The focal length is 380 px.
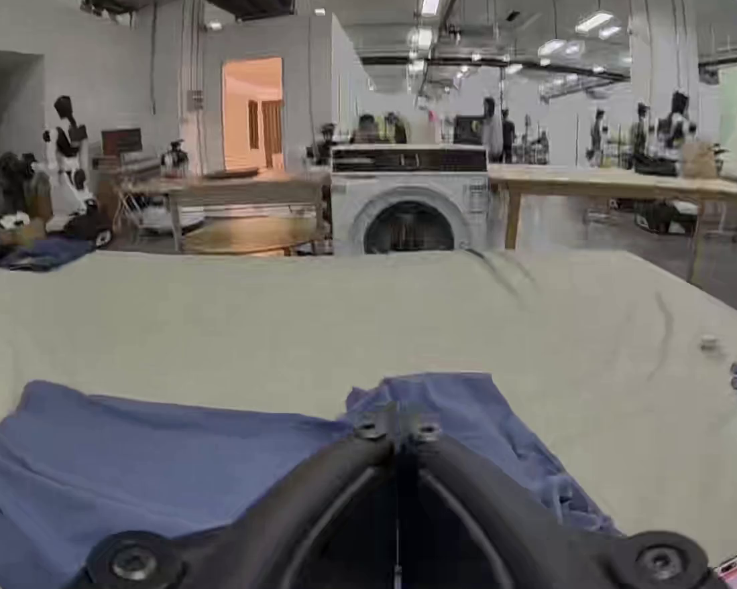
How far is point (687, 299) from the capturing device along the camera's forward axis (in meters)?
0.61

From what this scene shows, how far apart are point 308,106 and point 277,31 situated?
1.44 metres

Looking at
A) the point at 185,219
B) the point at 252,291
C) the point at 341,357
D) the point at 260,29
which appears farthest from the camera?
the point at 260,29

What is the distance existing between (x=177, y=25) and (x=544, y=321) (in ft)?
21.90

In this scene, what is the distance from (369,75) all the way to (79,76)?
18.568 ft

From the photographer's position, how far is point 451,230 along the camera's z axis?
54.63 inches

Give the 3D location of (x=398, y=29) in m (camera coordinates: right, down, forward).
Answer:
(0.564, -5.518, 6.658)

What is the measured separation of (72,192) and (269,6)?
4.16 metres

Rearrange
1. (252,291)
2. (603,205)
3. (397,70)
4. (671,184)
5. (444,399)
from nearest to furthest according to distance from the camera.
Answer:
(444,399), (252,291), (671,184), (603,205), (397,70)

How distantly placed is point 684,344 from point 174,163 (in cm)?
407.0

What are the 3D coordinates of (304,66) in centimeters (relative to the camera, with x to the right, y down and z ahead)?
(-111.4, -366.3, 540.0)

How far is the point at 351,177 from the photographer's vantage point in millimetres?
1323

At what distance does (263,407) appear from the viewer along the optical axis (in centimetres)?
43.0

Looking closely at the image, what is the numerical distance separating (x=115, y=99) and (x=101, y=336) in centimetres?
583.7

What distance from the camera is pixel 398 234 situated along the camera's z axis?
1.44 meters

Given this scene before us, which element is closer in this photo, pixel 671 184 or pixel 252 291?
pixel 252 291

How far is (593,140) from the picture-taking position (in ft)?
17.07

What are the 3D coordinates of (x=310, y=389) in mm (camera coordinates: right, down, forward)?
(-72, 119, 464)

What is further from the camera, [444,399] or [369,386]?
[369,386]

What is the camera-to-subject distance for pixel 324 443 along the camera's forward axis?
366 mm

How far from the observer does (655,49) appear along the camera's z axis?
398.1cm

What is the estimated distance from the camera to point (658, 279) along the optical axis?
0.72 metres

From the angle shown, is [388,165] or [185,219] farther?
[185,219]
